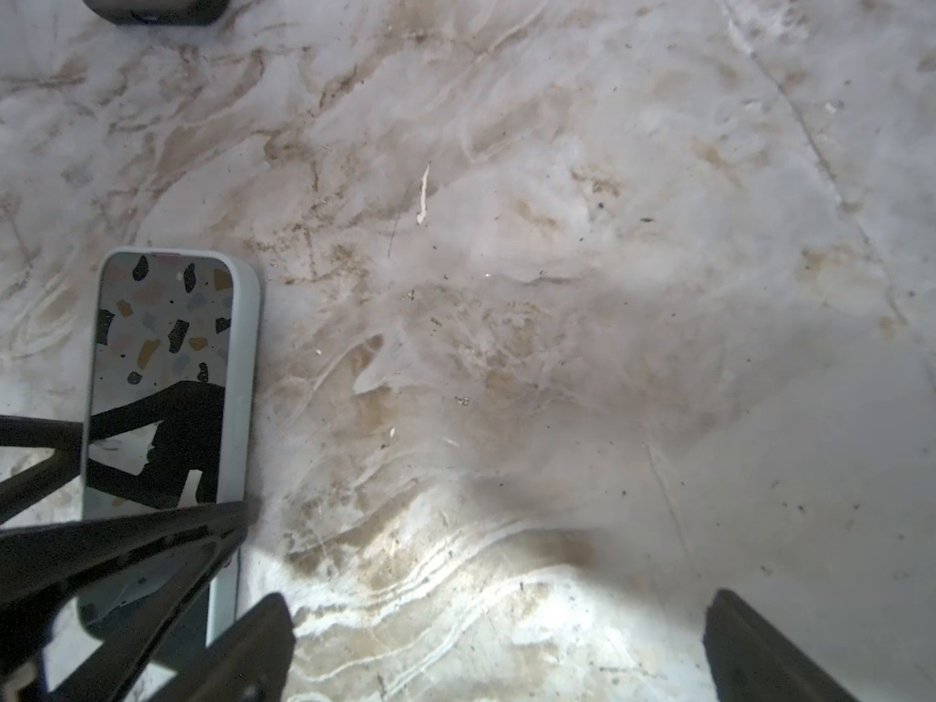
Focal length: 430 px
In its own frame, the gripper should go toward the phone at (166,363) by 0.13 m to the left and 0.02 m up.
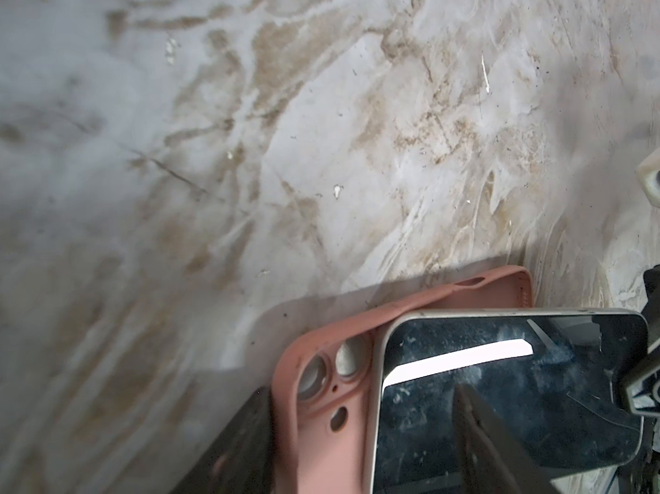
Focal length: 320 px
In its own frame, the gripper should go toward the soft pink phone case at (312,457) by 0.02 m to the left and 0.02 m down.
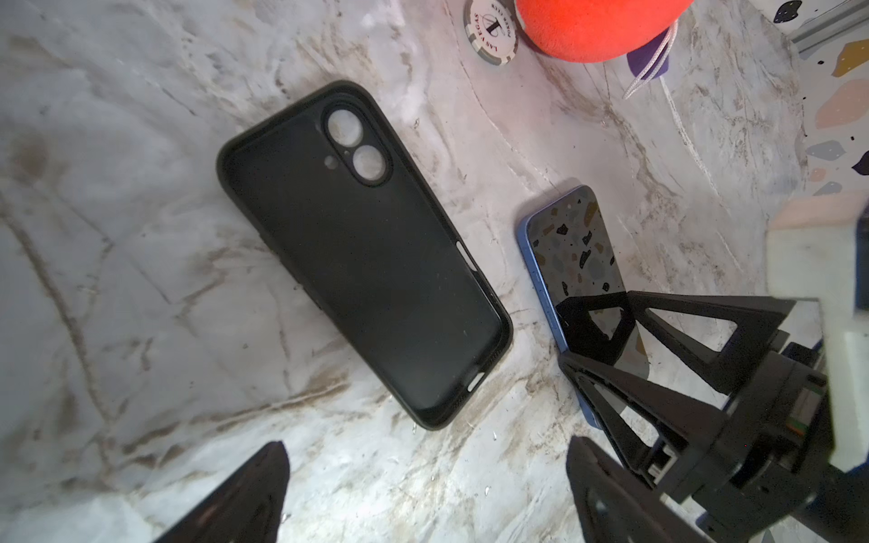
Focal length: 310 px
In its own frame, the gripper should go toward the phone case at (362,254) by 0.03 m to the left and 0.03 m up.
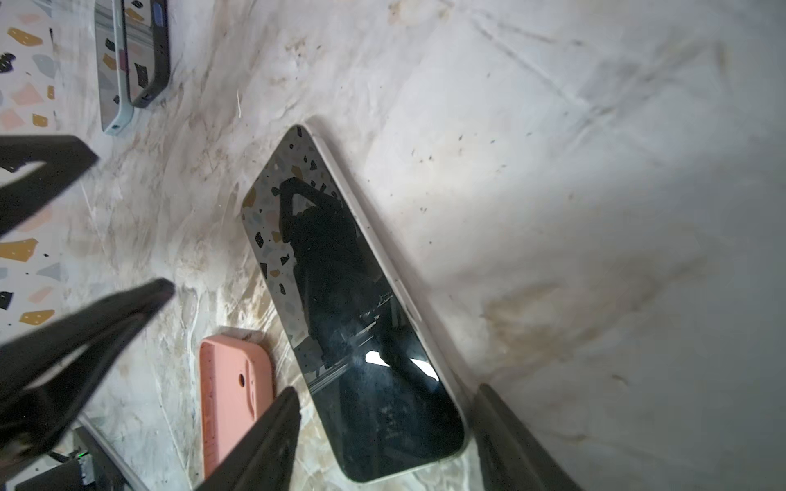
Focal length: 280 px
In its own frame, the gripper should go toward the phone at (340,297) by 0.02 m to the left and 0.01 m up.
